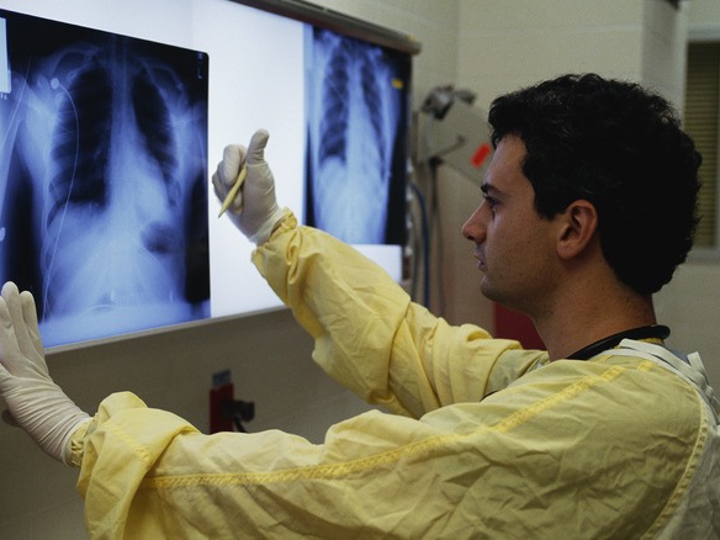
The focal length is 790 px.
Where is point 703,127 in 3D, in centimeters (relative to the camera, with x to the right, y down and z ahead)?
(146, -61, 337)

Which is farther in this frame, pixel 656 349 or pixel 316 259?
pixel 316 259

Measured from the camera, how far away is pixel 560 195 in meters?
1.12

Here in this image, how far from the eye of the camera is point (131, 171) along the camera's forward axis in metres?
1.28

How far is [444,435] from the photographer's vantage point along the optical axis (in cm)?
93

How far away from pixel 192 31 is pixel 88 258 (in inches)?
17.3

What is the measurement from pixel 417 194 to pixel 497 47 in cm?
58

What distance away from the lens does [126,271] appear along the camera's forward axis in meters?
1.28

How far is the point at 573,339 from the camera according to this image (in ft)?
3.84

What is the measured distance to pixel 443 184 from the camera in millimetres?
2429

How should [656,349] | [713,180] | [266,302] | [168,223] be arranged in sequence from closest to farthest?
1. [656,349]
2. [168,223]
3. [266,302]
4. [713,180]

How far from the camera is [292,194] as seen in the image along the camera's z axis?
162cm

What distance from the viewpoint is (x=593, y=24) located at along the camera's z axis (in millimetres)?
2351

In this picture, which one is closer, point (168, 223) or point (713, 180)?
point (168, 223)

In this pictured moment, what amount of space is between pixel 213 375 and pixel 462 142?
39.6 inches

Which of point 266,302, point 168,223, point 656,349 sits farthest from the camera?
point 266,302

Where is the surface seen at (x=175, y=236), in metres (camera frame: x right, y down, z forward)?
(-0.32, -0.06, 1.36)

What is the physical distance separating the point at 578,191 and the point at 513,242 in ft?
0.40

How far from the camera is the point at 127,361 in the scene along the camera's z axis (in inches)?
55.1

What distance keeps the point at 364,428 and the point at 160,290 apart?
543mm

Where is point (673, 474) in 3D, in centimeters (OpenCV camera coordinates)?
(38, 24, 95)

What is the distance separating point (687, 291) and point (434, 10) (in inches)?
71.5

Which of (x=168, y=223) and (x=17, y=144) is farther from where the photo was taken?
(x=168, y=223)
